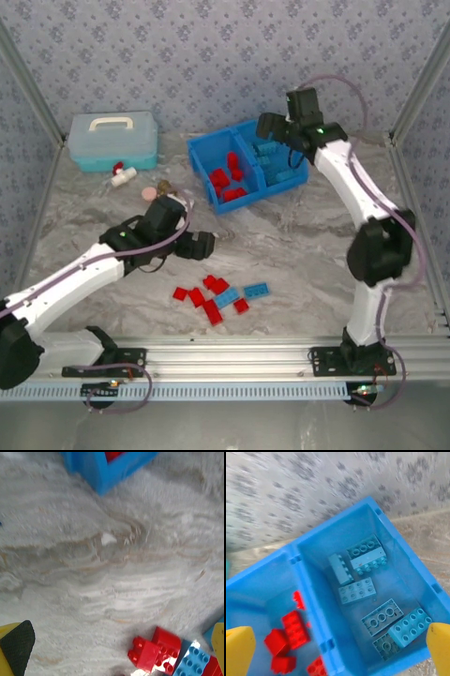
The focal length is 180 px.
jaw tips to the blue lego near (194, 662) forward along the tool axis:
3.3 inches.
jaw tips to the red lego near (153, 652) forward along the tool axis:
3.0 inches.
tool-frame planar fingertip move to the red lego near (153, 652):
Right by 1.5 inches, down by 4.4 inches.
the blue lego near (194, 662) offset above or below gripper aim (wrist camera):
Down by 5.5 inches.
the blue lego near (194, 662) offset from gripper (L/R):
Right by 3.7 inches.
